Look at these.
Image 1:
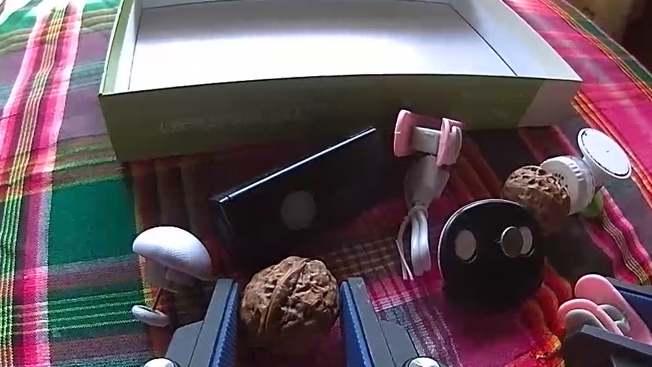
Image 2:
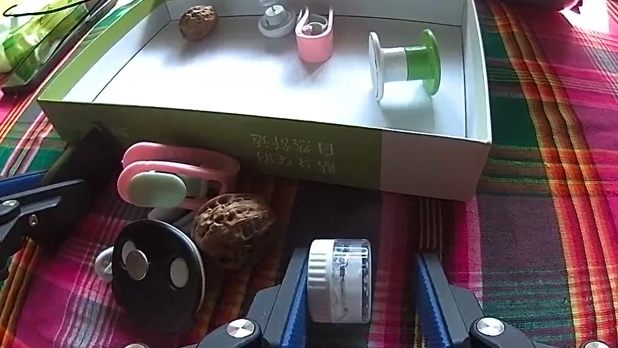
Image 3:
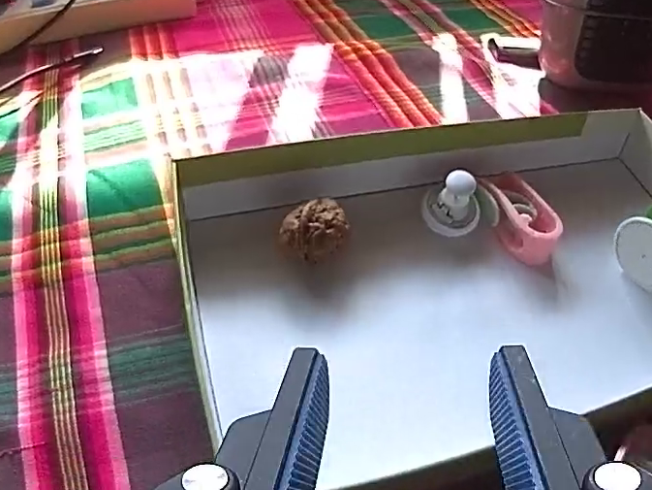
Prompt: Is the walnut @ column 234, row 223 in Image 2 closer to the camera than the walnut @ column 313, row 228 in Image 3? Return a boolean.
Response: true

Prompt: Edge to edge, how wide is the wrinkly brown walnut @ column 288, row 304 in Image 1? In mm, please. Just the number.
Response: 29

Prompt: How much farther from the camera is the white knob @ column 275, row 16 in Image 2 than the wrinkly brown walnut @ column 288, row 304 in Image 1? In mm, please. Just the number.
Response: 106

